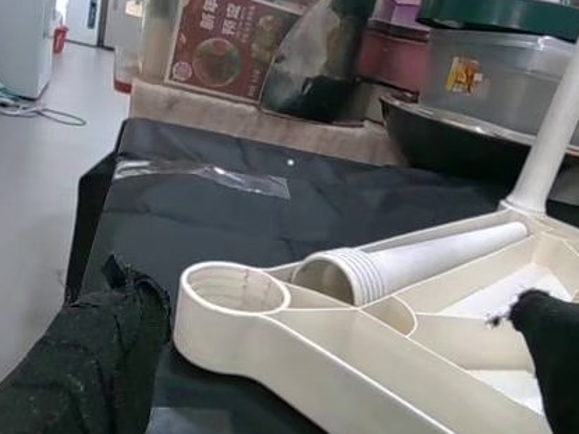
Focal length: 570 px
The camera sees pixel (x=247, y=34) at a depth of 42.5 inches.
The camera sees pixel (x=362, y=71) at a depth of 48.0 inches.
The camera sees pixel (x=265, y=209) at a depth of 20.6 inches.
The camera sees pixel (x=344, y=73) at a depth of 46.4 inches.
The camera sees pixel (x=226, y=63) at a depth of 43.0 inches.
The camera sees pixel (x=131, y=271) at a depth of 3.7 inches.
